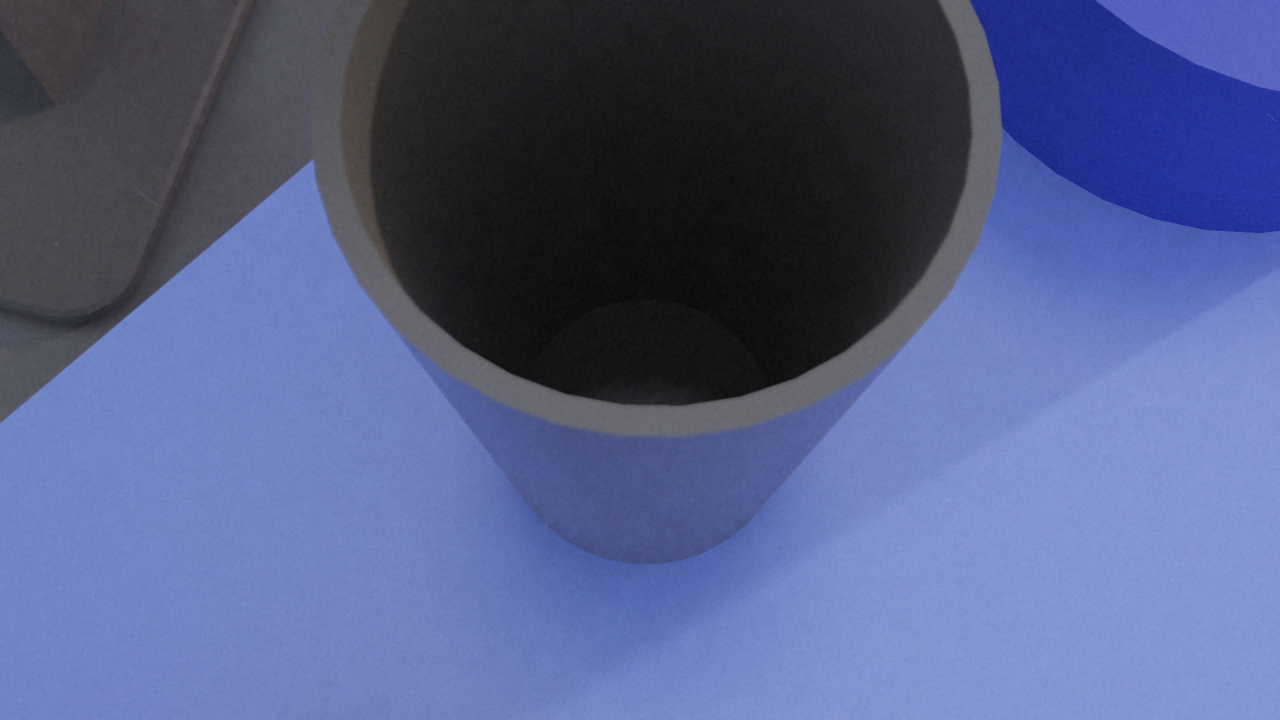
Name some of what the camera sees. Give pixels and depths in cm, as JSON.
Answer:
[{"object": "cup", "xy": [654, 229], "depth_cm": 24.0}]

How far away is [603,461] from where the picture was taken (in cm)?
15.7

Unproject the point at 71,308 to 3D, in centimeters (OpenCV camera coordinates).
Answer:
(-21.3, -1.9, 56.8)

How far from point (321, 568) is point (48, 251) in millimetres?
375

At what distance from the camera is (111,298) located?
0.571 m

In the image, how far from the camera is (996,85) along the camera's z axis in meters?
0.154

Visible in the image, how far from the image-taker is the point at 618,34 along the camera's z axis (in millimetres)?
193

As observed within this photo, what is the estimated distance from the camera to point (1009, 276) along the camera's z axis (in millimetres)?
269

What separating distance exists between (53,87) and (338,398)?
15.32 inches

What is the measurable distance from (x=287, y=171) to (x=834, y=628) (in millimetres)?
407

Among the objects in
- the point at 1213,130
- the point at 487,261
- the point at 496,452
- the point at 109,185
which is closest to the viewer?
the point at 496,452

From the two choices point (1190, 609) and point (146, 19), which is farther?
point (146, 19)

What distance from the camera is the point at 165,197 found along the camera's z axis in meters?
0.585

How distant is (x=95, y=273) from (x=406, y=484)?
362 millimetres

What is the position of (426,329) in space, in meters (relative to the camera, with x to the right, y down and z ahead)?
(-0.020, -0.003, 0.145)

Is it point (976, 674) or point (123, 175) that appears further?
point (123, 175)

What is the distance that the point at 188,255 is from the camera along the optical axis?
0.586m

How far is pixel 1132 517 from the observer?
255 millimetres
